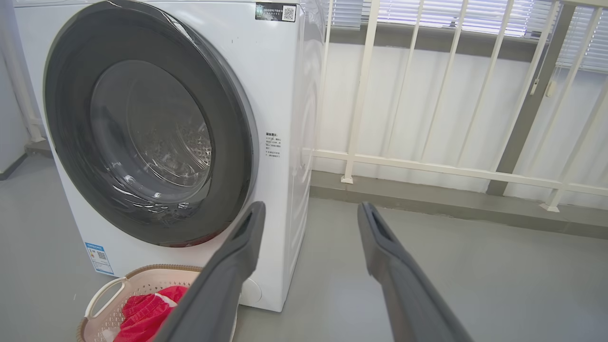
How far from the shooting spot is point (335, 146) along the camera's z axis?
4.750 feet

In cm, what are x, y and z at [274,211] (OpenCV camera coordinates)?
(-6.3, 4.9, 51.0)

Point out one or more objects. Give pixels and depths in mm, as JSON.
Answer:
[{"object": "white railing", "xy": [428, 166], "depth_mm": 1318}]

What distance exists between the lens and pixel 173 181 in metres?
0.57

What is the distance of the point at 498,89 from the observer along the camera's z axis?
3.987 feet

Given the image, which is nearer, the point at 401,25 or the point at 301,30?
the point at 301,30

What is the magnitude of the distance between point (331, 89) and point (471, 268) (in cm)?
110.2

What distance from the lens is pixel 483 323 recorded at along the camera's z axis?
668 millimetres

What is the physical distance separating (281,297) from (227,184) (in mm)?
348

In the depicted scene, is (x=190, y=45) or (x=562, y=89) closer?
(x=190, y=45)

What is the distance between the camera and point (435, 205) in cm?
126.4

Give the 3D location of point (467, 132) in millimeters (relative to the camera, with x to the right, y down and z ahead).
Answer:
(864, -297, 1213)

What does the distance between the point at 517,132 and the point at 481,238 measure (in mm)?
676

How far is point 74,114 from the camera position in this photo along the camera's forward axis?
48.7cm

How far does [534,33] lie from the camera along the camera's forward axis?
104.8 cm

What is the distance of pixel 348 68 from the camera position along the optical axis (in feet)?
4.20

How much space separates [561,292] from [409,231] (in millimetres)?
562

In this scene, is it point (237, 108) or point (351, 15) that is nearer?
point (237, 108)
